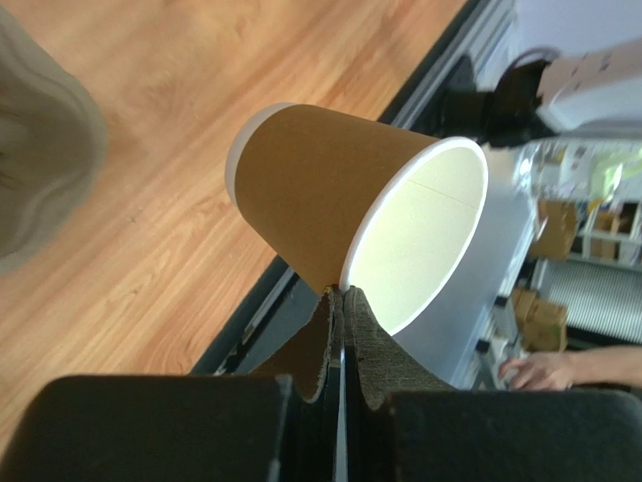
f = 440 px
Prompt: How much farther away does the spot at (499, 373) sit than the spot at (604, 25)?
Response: 14.0 centimetres

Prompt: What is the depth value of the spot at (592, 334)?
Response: 400.0 centimetres

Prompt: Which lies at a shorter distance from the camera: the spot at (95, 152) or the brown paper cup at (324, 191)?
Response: the brown paper cup at (324, 191)

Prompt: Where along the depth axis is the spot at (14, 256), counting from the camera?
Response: 19.9 centimetres

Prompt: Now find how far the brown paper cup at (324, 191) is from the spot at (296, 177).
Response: 1.6 centimetres

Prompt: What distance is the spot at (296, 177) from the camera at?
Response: 15.9 centimetres

